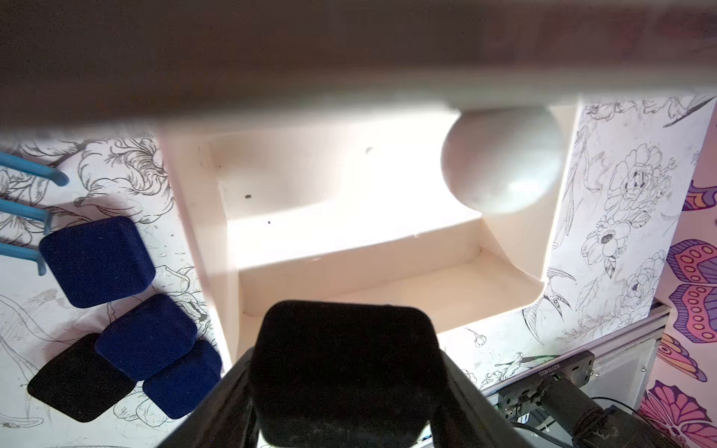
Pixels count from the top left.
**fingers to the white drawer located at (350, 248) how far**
0.101 metres

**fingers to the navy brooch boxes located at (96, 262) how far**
0.210 metres

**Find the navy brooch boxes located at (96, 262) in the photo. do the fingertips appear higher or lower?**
lower

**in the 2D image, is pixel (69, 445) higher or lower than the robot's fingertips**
lower

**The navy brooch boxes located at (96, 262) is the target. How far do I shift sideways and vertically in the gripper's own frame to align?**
0.187 metres left, 0.023 metres down

